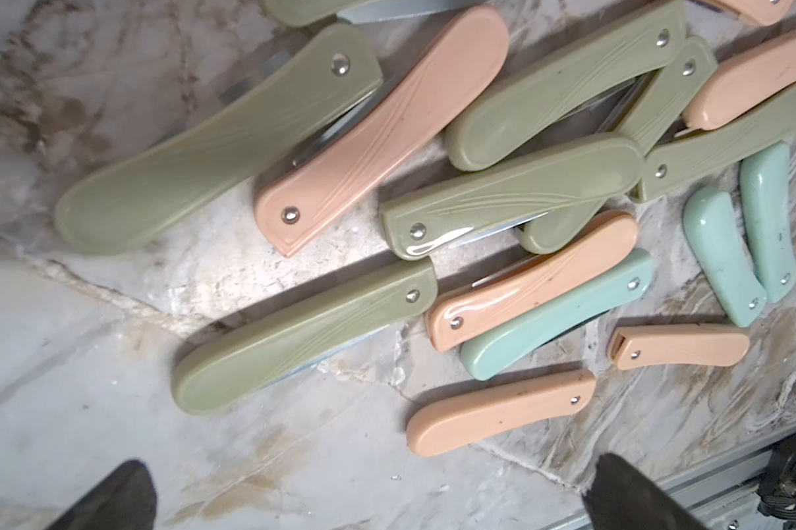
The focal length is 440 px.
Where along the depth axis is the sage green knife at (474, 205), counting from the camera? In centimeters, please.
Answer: 15.5 cm
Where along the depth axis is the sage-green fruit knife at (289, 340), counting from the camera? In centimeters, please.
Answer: 15.2 cm
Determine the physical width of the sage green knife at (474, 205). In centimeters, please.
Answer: 2.2 cm
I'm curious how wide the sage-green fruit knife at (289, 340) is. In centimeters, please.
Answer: 2.2 cm
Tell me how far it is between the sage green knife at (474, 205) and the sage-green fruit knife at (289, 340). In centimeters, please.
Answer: 7.7 cm
